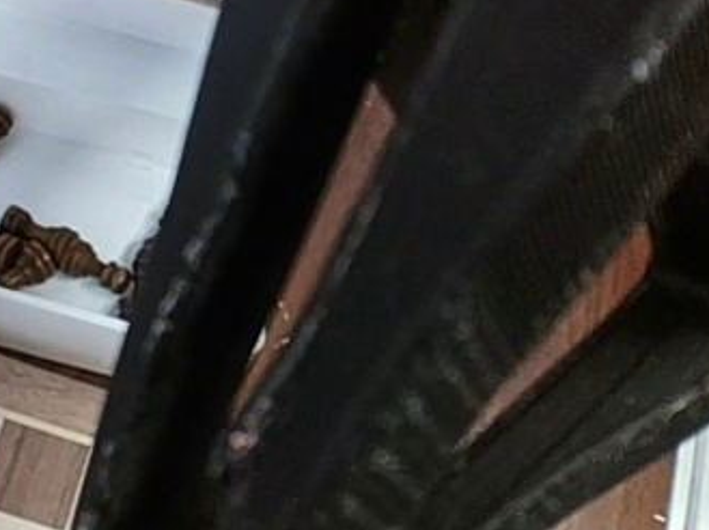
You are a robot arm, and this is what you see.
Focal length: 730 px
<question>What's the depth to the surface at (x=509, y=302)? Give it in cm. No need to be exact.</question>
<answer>It's roughly 4 cm from the lens.</answer>
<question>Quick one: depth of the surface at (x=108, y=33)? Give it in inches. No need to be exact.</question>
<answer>The surface at (x=108, y=33) sits about 14 in away.</answer>
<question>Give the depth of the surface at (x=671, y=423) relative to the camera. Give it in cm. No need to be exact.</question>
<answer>6 cm from the camera.</answer>
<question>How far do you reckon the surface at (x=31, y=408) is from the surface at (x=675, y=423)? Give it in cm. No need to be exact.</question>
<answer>~21 cm</answer>
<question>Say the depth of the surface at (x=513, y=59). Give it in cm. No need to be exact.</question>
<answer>That's 4 cm.</answer>
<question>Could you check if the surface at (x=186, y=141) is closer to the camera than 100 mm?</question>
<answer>Yes.</answer>
